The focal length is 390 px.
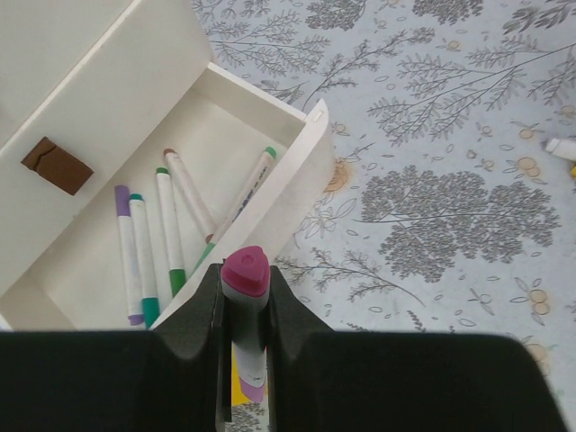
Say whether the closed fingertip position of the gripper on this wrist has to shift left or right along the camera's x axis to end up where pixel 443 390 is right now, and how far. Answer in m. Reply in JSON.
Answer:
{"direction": "right", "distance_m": 0.027}

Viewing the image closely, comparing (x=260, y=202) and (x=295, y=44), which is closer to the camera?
(x=260, y=202)

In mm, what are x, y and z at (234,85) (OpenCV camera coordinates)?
(-39, -94, 278)

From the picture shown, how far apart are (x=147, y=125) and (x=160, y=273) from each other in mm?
117

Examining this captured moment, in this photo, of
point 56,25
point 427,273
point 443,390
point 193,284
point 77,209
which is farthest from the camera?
point 427,273

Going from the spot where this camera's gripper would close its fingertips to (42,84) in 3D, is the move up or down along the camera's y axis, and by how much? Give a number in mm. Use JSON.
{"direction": "up", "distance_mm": 89}

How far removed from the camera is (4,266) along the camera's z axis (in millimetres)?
244

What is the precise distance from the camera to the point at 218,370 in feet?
0.251

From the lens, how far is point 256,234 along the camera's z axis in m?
0.248

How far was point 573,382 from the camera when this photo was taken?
0.251 meters

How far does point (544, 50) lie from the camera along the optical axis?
320mm

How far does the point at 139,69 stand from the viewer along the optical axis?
234 mm

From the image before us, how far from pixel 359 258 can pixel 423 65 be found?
0.572ft

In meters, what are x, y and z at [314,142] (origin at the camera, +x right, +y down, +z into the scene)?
(0.016, -0.046, 0.248)

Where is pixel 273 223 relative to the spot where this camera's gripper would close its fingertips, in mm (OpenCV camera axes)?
(4, -15, 114)

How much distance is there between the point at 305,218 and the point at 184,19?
0.166 meters

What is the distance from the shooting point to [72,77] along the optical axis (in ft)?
0.661

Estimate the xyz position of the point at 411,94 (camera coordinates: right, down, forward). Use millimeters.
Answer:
(101, -100, 330)

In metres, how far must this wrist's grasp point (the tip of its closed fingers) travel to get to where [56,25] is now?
0.155

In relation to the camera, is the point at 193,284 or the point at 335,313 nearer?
the point at 193,284

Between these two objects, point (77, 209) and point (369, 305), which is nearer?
point (77, 209)

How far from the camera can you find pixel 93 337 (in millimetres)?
33

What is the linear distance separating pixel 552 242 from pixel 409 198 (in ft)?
0.316

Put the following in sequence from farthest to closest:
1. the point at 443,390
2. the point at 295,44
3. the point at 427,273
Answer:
the point at 295,44, the point at 427,273, the point at 443,390

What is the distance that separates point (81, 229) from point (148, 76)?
166mm

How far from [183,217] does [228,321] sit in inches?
8.86

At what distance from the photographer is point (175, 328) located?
8.1 centimetres
